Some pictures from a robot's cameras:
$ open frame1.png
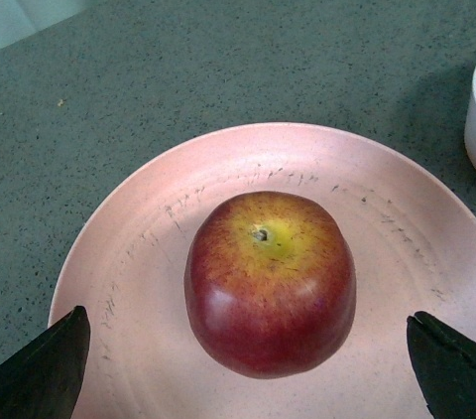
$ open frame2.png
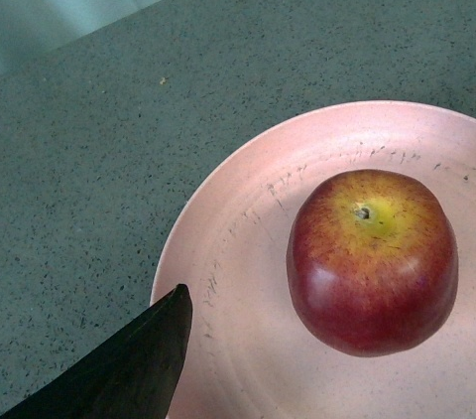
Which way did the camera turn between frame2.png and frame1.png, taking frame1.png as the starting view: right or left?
left
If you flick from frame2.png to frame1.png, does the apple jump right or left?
left
